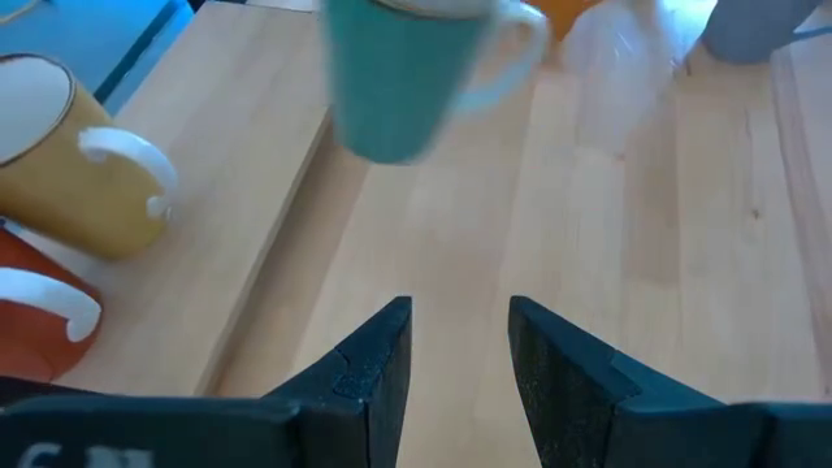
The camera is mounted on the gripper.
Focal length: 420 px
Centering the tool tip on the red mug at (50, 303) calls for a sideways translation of 21.6 cm left.
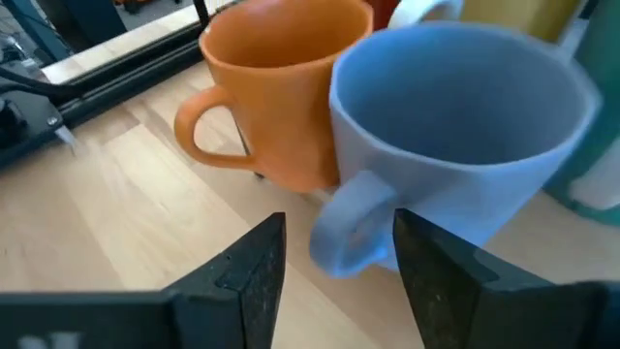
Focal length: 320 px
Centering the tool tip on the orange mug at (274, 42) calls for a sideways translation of 3.1 cm left.
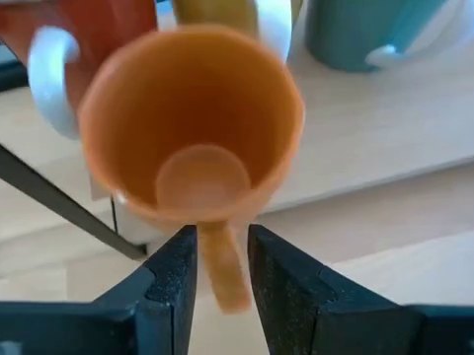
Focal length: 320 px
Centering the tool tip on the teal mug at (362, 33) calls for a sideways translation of 10.3 cm right.
